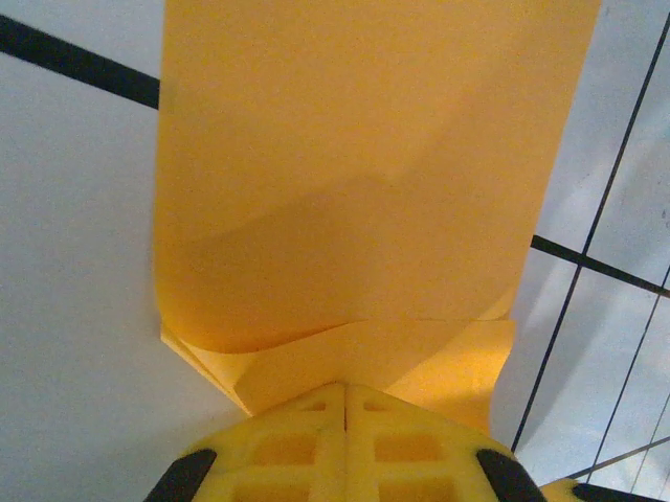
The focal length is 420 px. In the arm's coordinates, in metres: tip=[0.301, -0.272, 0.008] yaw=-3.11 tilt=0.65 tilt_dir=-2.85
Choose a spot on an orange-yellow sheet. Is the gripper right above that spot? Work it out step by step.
Orange-yellow sheet: at (357, 151)
Where the gripper would land: (338, 403)
Error right in the picture: about 0.005 m
Error up in the picture: about 0.056 m
Picture right, in the arm's axes = (cos(yaw), sin(yaw)) = (cos(-3.11), sin(-3.11)) = (-1.000, -0.032)
Picture up, in the arm's axes = (-sin(yaw), cos(yaw)) = (0.032, -1.000)
Move = error right * picture right + error up * picture up = 0.005 * (-1.000, -0.032) + 0.056 * (0.032, -1.000) = (-0.003, -0.056) m
New position = tip + move = (0.301, -0.272) + (-0.003, -0.056) = (0.298, -0.328) m
Length of the move = sqrt((-0.003)^2 + (-0.056)^2) = 0.056 m
Lined up (within 0.02 m)? 0.056 >= 0.02, so no
